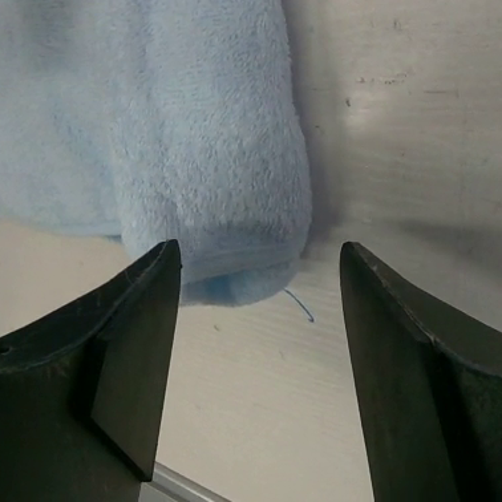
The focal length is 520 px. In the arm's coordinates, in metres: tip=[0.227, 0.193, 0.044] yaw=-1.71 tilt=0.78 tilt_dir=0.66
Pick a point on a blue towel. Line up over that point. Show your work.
Blue towel: at (98, 86)
Going straight down, the gripper lands at: (274, 244)
Error right in the picture ≈ -0.073 m
Error up in the picture ≈ 0.039 m
Picture right, in the arm's axes = (cos(yaw), sin(yaw)) = (cos(-1.71), sin(-1.71)) = (-0.139, -0.990)
Picture up, in the arm's axes = (-sin(yaw), cos(yaw)) = (0.990, -0.139)
Move = error right · picture right + error up · picture up = -0.073 · (-0.139, -0.990) + 0.039 · (0.990, -0.139) = (0.049, 0.067) m
Goal = tip + move = (0.227, 0.193) + (0.049, 0.067) = (0.276, 0.260) m
Distance to move = √(0.049² + 0.067²) = 0.083 m
Lined up already (within 0.02 m)? 0.083 ≥ 0.02, so no
